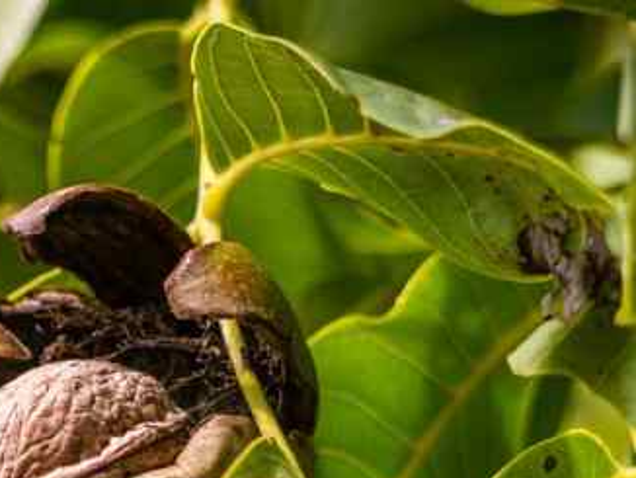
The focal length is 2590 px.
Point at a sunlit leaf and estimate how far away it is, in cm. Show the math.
Pixel: (381, 149)
Edge pixels: (194, 71), (599, 219)
Size in pixels = √((599 - 194)² + (219 - 71)²) = 431 px
Physical size ≈ 6.2 cm
Distance = focal length · physical size / size in pixels = 2590 · 6.2 / 431 = 37.3 cm
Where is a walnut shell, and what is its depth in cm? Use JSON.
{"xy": [71, 475], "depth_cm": 34.3}
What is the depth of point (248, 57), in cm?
36.6
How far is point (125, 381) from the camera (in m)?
0.358
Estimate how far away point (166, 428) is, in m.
0.351
